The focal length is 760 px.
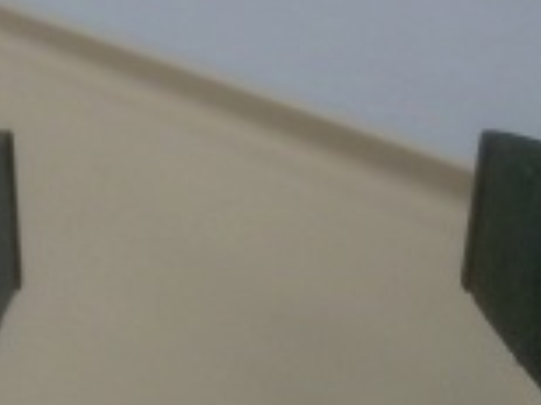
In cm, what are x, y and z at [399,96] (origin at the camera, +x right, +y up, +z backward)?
(4.6, 3.9, -28.3)

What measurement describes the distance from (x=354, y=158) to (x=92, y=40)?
11.9cm

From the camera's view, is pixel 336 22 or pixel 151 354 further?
pixel 336 22

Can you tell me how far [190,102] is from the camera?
0.282 meters

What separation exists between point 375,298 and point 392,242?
0.021 meters

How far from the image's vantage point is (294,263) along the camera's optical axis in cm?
23.4

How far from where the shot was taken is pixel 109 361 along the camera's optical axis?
8.47 inches

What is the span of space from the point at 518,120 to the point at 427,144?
3.3 cm

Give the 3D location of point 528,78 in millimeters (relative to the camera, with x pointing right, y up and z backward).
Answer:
(92, 45, -284)

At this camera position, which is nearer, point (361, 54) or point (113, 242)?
point (113, 242)

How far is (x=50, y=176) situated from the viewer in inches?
10.34

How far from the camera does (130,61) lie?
0.959 ft

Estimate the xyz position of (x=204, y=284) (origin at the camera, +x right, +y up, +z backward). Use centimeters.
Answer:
(-2.1, -2.4, -23.1)

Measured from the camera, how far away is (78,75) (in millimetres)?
297

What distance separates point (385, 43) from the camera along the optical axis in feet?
0.995

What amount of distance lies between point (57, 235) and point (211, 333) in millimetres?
64

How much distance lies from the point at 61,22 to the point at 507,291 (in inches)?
9.97

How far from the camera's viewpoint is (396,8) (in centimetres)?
31.8

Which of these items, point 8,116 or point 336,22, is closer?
point 8,116

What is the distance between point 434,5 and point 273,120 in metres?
0.096

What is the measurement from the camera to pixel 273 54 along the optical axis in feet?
0.991

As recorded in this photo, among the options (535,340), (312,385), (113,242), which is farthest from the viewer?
(113,242)

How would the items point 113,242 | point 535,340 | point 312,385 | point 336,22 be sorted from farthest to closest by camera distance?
point 336,22
point 113,242
point 312,385
point 535,340
